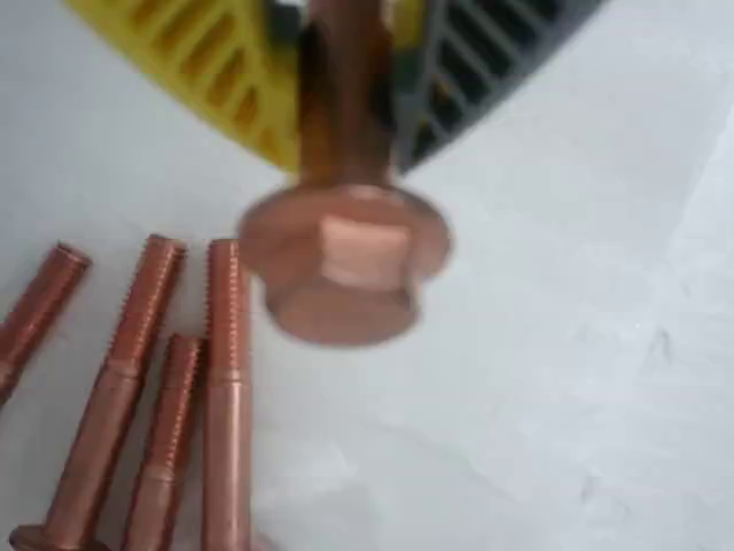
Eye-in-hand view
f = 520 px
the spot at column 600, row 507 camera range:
0.210 meters.
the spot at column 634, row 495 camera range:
0.211 meters.
